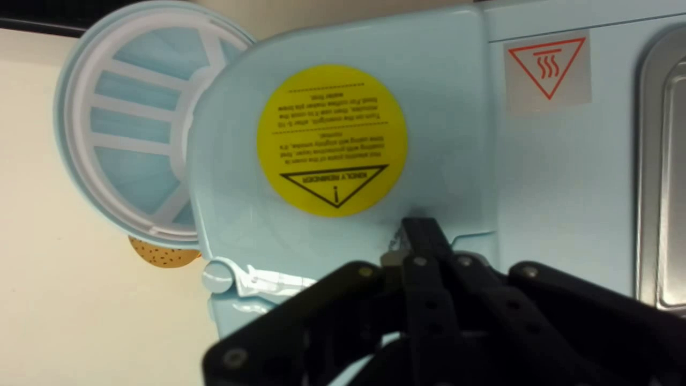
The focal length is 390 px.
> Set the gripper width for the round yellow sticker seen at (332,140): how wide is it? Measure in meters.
about 0.064 meters
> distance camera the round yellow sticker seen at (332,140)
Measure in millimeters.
about 167 millimeters
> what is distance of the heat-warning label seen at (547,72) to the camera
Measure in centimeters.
about 16.6 centimeters
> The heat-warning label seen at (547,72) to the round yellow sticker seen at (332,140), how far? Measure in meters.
about 0.095 meters
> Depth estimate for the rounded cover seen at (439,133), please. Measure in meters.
about 0.166 meters
